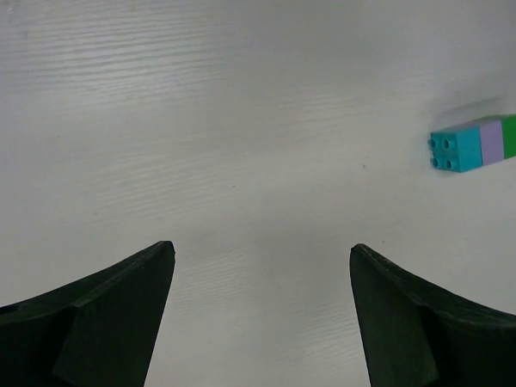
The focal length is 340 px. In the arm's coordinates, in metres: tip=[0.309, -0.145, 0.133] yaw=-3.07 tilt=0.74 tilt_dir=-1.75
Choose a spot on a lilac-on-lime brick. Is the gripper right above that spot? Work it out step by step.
Lilac-on-lime brick: at (492, 144)
Spot straight below the gripper: (232, 208)
Error right in the image ≈ 0.195 m
Error up in the image ≈ 0.049 m
Image right, in the arm's axes = (cos(yaw), sin(yaw)) = (cos(-3.07), sin(-3.07)) = (-0.997, -0.072)
Image up, in the arm's axes = (-sin(yaw), cos(yaw)) = (0.072, -0.997)
Move = error right * image right + error up * image up = 0.195 * (-0.997, -0.072) + 0.049 * (0.072, -0.997) = (-0.191, -0.063) m
Goal = tip + move = (0.309, -0.145) + (-0.191, -0.063) = (0.118, -0.208) m
Distance to move = sqrt((-0.191)^2 + (-0.063)^2) = 0.201 m
Lined up (within 0.02 m)? 0.201 >= 0.02, so no
